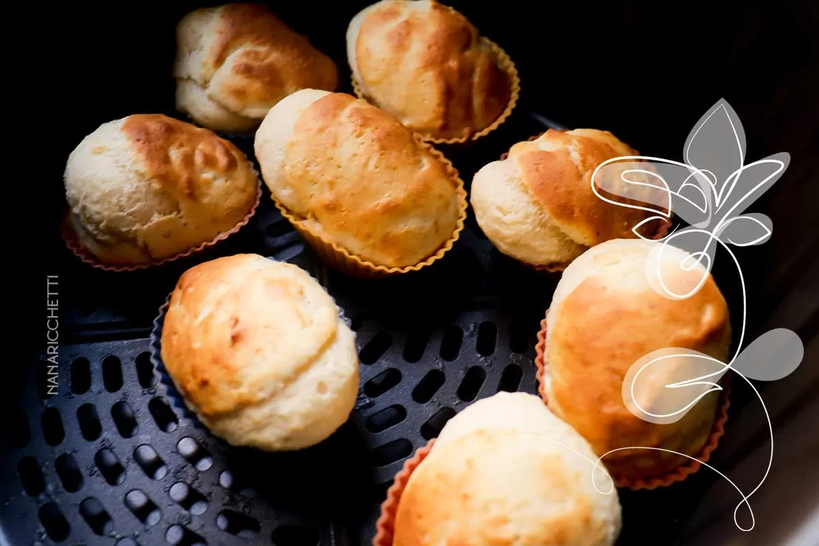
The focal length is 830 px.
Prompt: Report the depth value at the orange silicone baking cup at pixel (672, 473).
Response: 271 mm.

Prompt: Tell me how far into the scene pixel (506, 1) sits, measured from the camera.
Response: 367 mm.

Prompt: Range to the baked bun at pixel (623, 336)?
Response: 265 mm.

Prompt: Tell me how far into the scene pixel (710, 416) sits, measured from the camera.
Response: 272 mm.

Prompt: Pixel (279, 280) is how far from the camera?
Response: 279 mm.

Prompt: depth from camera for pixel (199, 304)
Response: 278 mm.

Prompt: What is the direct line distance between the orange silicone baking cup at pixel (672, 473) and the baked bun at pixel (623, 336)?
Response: 49 mm.

